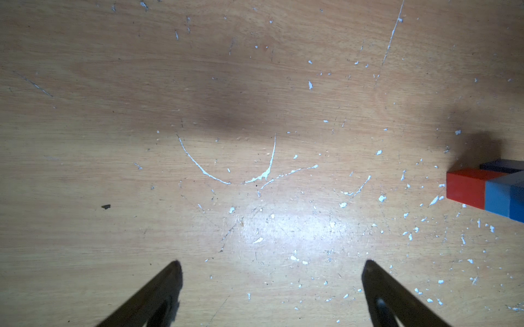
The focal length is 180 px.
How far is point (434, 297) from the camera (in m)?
0.264
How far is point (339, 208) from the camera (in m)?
0.220
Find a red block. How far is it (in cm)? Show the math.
Location: (464, 181)
Opposite edges: (472, 206), (477, 169)
Apparent size = sqrt((477 - 472)**2 + (206 - 169)**2) = 37 px
Real size ~ 4.5 cm
Depth = focal length * real size / apparent size = 180 * 4.5 / 37 = 21.9 cm
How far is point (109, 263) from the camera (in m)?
0.196
